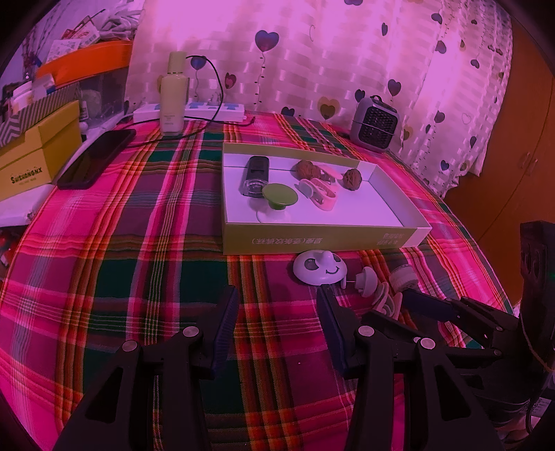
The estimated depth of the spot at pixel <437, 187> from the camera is eighty centimetres.
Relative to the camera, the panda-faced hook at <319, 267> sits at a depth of sixteen centimetres.
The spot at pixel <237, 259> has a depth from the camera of seventeen centimetres.
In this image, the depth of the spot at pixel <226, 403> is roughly ten centimetres.
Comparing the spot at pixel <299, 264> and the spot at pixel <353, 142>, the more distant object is the spot at pixel <353, 142>.
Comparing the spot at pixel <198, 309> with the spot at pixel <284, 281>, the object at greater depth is the spot at pixel <284, 281>.
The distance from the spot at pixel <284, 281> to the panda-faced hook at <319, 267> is three centimetres.
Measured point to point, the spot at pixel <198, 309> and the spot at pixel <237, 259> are five centimetres apart.
